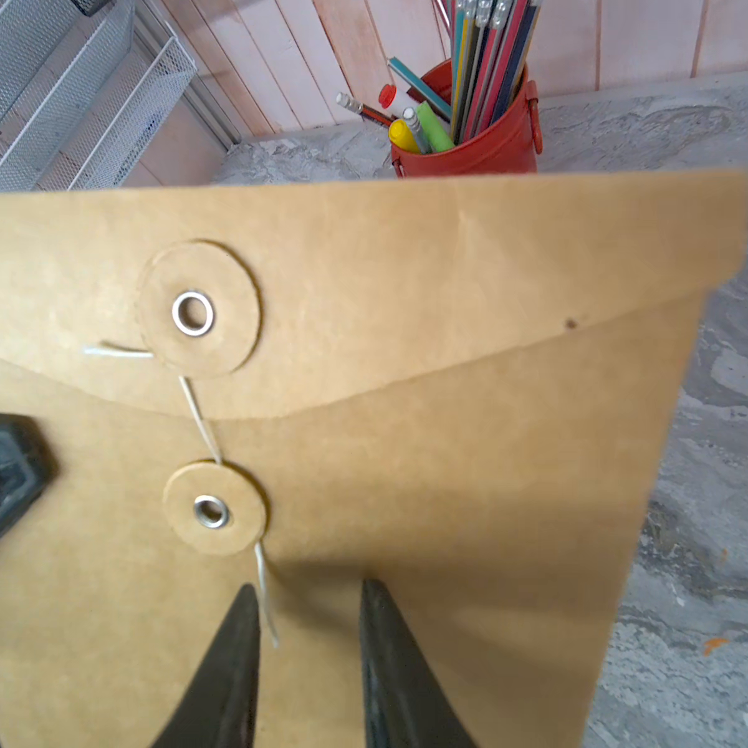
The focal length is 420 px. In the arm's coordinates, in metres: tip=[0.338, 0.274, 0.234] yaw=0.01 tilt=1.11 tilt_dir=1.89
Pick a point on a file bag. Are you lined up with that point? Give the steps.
File bag: at (453, 517)
Going straight down, the gripper lands at: (317, 607)
Offset right in the picture ≈ 0.035 m
Offset up in the picture ≈ 0.014 m
Picture right, in the arm's axes = (cos(yaw), sin(yaw)) = (cos(0.01), sin(0.01)) = (1.000, 0.010)
Picture up, in the arm's axes = (-sin(yaw), cos(yaw)) = (-0.010, 1.000)
Move = offset right × picture right + offset up × picture up = 0.035 × (1.000, 0.010) + 0.014 × (-0.010, 1.000) = (0.035, 0.014) m
Target = tip + move = (0.338, 0.274) + (0.035, 0.014) = (0.373, 0.288) m
Length of the move = √(0.035² + 0.014²) = 0.038 m
Lined up (within 0.02 m)? 0.038 ≥ 0.02, so no
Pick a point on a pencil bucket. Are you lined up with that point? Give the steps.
Pencil bucket: at (465, 149)
Going straight down, the gripper lands at: (317, 607)
Offset right in the picture ≈ 0.055 m
Offset up in the picture ≈ 0.256 m
Picture right, in the arm's axes = (cos(yaw), sin(yaw)) = (cos(0.01), sin(0.01)) = (1.000, 0.010)
Picture up, in the arm's axes = (-sin(yaw), cos(yaw)) = (-0.010, 1.000)
Move = offset right × picture right + offset up × picture up = 0.055 × (1.000, 0.010) + 0.256 × (-0.010, 1.000) = (0.052, 0.257) m
Target = tip + move = (0.338, 0.274) + (0.052, 0.257) = (0.390, 0.531) m
Length of the move = √(0.052² + 0.257²) = 0.262 m
Lined up (within 0.02 m)? 0.262 ≥ 0.02, so no
